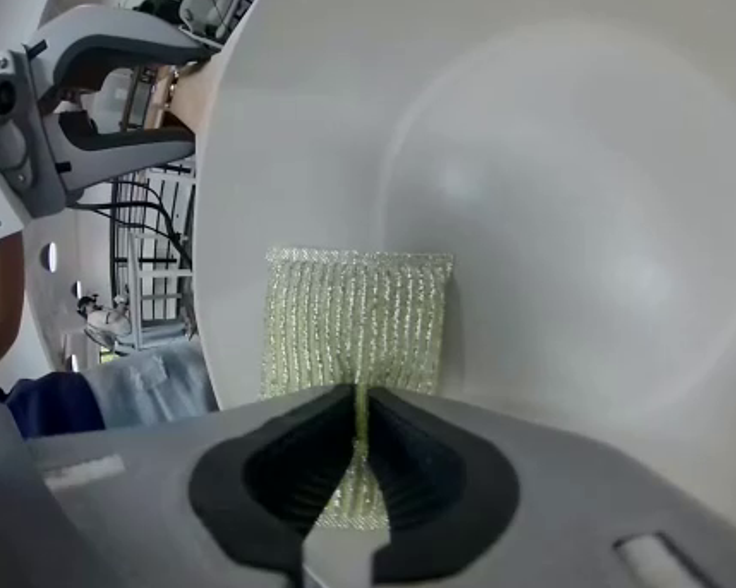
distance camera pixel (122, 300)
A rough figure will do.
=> 2484 mm
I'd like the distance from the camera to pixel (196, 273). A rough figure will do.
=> 122 mm
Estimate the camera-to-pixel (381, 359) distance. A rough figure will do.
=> 123 mm
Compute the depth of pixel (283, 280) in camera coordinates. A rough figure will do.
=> 118 mm
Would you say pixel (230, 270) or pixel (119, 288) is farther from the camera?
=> pixel (119, 288)
